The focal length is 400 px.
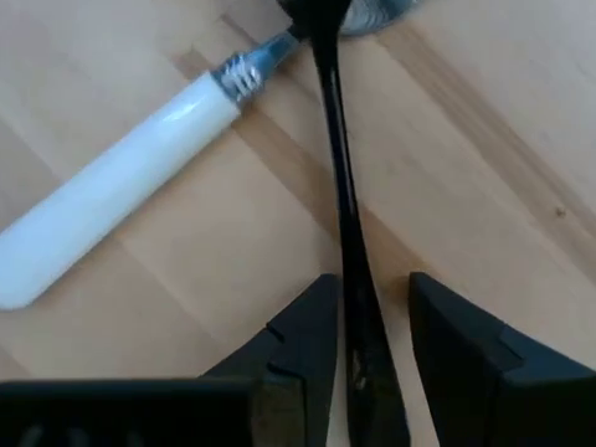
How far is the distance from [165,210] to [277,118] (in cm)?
3.8

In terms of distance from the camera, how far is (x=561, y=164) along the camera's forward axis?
0.320 feet

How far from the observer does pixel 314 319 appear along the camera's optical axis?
0.077 meters

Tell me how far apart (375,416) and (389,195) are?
58 mm

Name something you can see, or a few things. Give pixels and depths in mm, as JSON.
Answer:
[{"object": "black utensil", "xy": [337, 149], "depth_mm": 97}, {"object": "white-handled fork", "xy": [108, 200], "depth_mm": 104}]

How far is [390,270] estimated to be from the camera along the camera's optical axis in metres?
0.106

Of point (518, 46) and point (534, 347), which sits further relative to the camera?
point (518, 46)

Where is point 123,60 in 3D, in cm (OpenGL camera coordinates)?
(-4.3, 4.1, -10.5)

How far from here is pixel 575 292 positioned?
0.333 feet

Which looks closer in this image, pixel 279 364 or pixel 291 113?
pixel 279 364

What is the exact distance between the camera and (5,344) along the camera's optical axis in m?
0.120

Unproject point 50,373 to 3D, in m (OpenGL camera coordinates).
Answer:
(-0.069, -0.042, -0.120)

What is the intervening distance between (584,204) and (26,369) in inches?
6.27

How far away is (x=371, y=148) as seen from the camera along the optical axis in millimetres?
102

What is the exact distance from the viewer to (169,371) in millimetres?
116

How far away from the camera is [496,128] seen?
9.8cm

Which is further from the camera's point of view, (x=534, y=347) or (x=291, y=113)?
(x=291, y=113)
